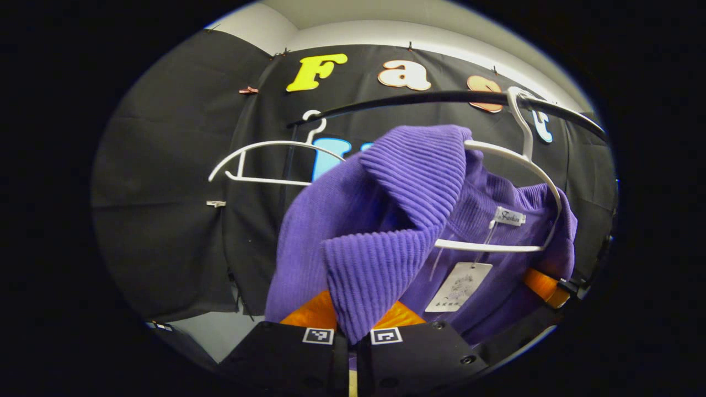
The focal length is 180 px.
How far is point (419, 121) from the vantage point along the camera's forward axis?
1.887 ft

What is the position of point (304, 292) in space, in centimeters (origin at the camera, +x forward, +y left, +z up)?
(10.9, 3.5, -7.5)

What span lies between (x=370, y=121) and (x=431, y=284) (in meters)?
0.644

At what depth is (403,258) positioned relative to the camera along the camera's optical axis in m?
0.074

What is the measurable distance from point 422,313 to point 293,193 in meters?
0.655

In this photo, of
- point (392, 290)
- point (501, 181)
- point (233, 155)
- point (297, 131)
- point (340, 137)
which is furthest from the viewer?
point (340, 137)

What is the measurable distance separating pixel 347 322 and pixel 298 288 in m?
0.053

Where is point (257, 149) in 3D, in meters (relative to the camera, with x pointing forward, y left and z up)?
(0.741, 0.464, 0.288)

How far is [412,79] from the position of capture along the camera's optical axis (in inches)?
22.07

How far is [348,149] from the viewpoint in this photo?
626mm

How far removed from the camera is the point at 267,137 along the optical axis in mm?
715

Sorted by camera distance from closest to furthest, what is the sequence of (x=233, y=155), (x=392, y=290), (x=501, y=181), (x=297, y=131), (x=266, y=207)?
(x=392, y=290), (x=501, y=181), (x=233, y=155), (x=297, y=131), (x=266, y=207)

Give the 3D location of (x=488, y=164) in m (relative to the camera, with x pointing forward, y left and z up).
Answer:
(0.502, -0.510, 0.157)

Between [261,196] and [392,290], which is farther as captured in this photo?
[261,196]

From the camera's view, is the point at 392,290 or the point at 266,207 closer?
the point at 392,290

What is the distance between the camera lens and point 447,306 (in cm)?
15.1

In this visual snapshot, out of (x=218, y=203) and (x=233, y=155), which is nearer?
(x=233, y=155)

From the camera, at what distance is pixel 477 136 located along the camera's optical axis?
52.4cm

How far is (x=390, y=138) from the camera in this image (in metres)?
0.090

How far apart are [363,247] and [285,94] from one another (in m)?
0.941

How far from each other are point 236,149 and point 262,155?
0.592 ft

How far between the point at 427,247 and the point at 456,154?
59 mm

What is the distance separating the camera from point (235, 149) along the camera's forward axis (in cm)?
73.7
